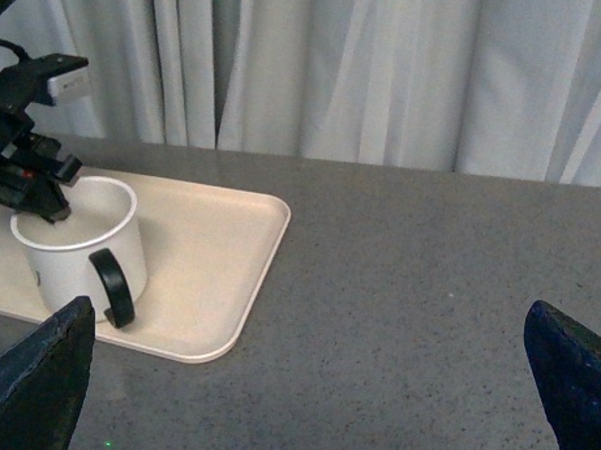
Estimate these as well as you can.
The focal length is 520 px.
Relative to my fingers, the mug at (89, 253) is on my left.
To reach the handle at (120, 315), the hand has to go left.
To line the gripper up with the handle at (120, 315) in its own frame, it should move 11.6 cm left and 19.3 cm down.
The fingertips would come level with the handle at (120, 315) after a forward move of 20.8 cm.
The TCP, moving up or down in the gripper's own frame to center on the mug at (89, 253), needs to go 15.7 cm down.
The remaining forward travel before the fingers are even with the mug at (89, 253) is 23.4 cm.
